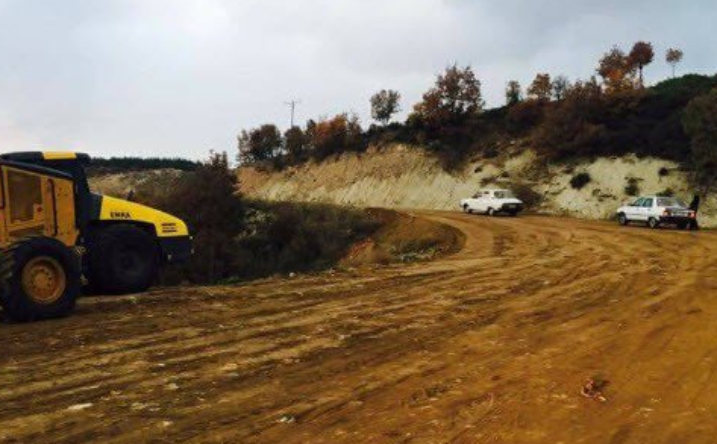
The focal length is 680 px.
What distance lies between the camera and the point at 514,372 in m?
7.38

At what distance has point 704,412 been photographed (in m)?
6.12

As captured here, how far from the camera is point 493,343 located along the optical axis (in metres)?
8.72

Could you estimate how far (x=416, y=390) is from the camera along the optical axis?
21.9 feet

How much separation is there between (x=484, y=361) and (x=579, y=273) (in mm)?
8922

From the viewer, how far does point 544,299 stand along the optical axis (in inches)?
482

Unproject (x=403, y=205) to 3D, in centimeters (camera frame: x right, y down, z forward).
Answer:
(374, -137, 5652)

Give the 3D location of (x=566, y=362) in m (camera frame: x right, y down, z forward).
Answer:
(2.34, 1.60, 7.77)

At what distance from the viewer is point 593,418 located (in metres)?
5.92

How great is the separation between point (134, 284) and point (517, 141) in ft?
149

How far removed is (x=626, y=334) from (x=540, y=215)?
112ft

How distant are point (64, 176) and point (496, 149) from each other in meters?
46.8

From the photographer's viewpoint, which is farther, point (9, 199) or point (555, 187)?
point (555, 187)

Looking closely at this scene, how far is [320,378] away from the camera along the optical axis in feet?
23.1

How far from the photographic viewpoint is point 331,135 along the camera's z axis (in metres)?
69.3

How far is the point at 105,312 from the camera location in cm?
1083

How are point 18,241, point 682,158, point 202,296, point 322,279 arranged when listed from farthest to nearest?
point 682,158 → point 322,279 → point 202,296 → point 18,241

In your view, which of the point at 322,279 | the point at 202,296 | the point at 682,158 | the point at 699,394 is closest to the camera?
the point at 699,394

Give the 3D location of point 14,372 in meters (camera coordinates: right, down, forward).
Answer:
(-3.73, 1.62, 7.09)

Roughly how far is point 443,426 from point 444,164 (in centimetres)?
5220

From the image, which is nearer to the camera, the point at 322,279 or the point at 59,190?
the point at 59,190

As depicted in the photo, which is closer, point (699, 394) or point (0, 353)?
point (699, 394)

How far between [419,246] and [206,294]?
15.9m
